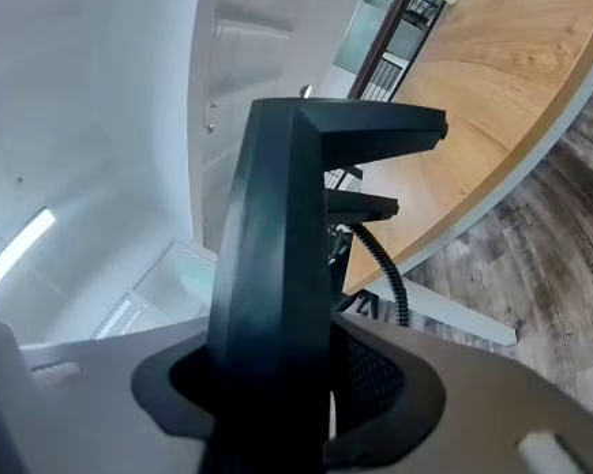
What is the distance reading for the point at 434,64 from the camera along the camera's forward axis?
47.4 centimetres

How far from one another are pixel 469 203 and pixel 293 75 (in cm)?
635.7

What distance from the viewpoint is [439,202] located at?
0.286 meters

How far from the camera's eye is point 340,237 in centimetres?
125.3

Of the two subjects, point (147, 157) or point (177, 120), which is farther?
point (147, 157)

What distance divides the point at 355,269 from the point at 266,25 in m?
5.200

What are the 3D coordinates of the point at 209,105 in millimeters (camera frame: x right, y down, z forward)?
(-1481, -2209, 2886)

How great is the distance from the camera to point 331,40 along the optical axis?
380.4 cm

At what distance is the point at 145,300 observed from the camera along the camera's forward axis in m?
2.260

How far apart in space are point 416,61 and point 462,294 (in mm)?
1164

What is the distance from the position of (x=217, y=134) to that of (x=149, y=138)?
199.8 cm

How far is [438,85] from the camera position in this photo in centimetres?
41.8

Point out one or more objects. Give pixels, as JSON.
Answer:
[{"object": "telephone", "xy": [274, 301]}]

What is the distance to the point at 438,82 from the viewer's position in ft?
1.375

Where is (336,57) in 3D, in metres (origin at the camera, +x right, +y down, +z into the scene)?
(1.156, -4.907, 4.406)

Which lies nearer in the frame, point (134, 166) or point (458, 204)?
point (458, 204)

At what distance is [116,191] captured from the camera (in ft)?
6.420

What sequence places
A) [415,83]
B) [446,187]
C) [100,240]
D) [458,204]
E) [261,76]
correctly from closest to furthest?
1. [458,204]
2. [446,187]
3. [415,83]
4. [100,240]
5. [261,76]
